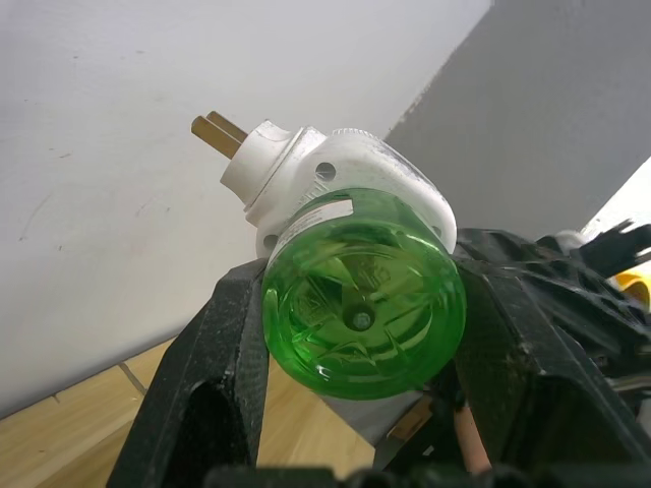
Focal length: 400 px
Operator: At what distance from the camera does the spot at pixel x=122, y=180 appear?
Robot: Looks like 233 mm.
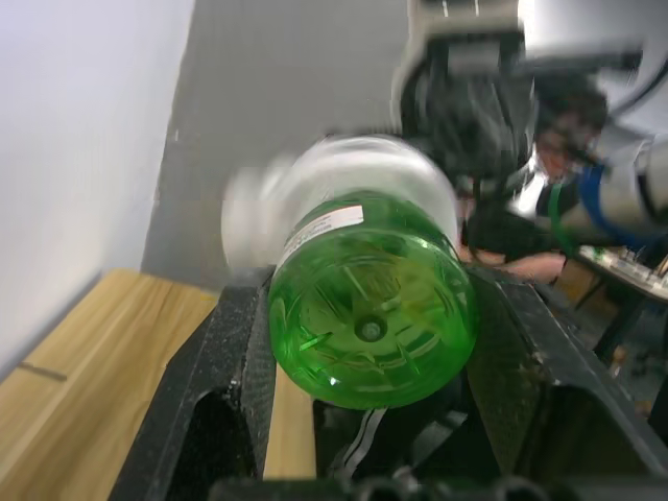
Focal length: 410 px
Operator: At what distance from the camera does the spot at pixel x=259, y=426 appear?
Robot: Looks like 70 mm.
